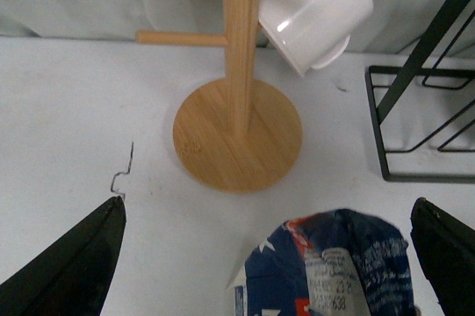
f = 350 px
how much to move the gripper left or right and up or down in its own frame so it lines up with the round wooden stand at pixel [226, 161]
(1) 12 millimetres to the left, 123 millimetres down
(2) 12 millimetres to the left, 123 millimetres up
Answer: (1)
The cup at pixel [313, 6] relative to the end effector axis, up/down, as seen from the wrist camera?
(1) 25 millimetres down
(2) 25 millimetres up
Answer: (2)
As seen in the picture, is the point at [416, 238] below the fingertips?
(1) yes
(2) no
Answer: (1)
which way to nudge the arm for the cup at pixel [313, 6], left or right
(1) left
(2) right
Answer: (2)
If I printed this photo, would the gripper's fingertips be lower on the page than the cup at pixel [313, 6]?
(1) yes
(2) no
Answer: (1)
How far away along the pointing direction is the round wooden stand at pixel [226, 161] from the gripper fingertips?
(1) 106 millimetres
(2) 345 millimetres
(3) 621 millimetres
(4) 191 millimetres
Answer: (4)
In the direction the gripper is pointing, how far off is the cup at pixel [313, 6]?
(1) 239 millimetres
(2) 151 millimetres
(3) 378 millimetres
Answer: (2)
